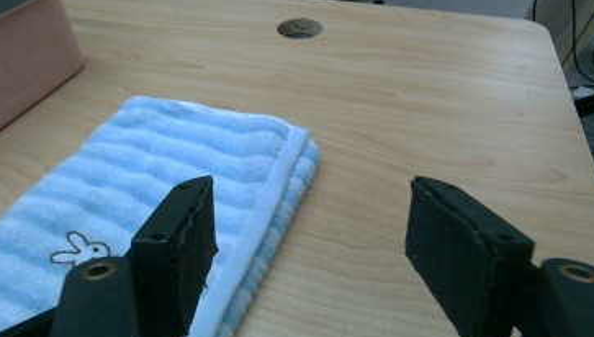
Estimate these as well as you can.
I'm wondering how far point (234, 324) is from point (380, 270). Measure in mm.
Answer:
80 mm or so.
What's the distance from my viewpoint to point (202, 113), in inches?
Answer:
Estimated at 10.0 in.
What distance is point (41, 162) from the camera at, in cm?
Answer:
About 24.7 cm.
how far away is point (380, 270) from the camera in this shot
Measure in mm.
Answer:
189 mm, roughly.
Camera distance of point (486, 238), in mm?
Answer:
I'd say 71 mm.
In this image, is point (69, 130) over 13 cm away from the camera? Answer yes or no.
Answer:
Yes.
